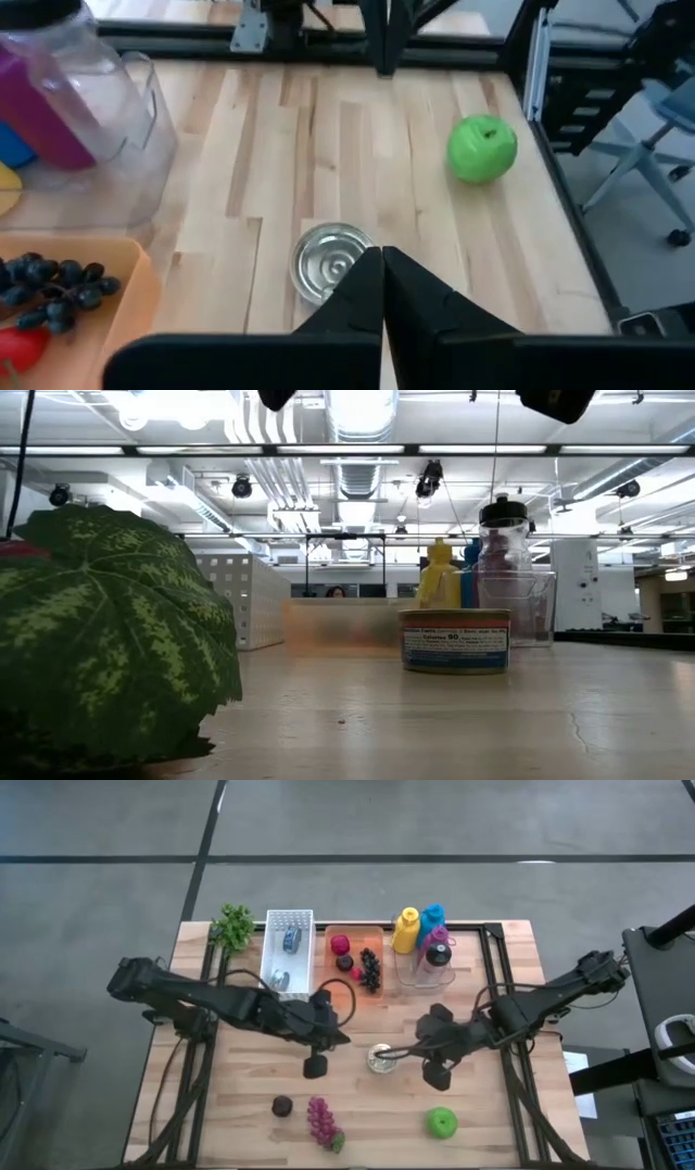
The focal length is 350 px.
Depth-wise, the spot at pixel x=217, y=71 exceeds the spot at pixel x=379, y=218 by 126 mm.
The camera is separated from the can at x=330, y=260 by 368 mm.
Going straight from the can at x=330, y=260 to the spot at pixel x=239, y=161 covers 180 mm.
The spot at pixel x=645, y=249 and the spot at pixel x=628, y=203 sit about 217 mm from each other.
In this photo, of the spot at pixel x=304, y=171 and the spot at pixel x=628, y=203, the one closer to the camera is the spot at pixel x=304, y=171.
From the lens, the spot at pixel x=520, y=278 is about 375 mm away.
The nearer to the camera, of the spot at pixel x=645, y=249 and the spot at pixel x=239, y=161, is the spot at pixel x=239, y=161.
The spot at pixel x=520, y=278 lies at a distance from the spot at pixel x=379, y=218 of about 165 mm.
